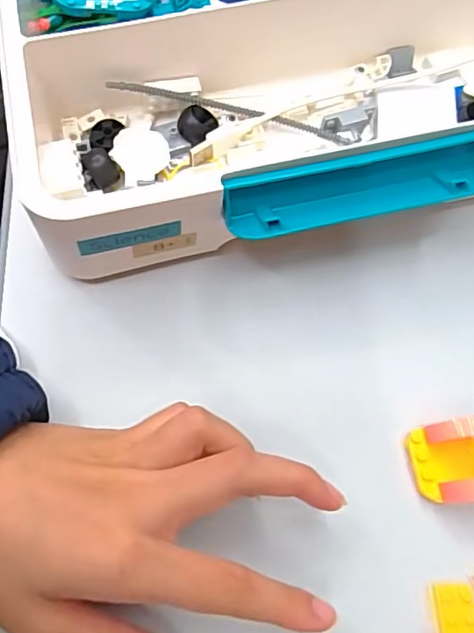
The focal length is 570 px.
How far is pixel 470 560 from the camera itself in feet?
0.911

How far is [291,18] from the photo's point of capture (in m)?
0.292

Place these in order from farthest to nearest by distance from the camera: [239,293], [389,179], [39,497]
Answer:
[239,293], [389,179], [39,497]

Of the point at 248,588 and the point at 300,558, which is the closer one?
the point at 248,588

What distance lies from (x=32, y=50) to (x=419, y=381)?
9.95 inches

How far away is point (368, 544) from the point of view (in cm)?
28.0

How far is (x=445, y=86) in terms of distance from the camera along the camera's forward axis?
0.353 m

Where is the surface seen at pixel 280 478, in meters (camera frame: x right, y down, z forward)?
(0.015, 0.060, 0.240)

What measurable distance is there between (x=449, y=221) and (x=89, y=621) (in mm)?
262

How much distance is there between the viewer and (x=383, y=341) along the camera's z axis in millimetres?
304

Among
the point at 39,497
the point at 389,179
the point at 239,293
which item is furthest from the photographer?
the point at 239,293

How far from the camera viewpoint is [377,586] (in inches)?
10.80

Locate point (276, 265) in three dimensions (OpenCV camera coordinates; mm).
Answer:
(19, -31, 313)

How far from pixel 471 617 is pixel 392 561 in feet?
0.111

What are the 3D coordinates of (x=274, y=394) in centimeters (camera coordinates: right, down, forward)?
(1.6, 3.5, 29.5)

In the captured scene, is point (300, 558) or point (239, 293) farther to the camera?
point (239, 293)

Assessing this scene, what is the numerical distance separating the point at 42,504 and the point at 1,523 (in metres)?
0.016

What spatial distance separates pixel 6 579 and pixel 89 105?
9.35 inches

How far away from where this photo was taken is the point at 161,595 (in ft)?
0.720

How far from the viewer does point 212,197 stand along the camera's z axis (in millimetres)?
239

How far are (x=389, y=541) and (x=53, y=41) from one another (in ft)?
0.925

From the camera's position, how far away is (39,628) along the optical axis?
219 mm
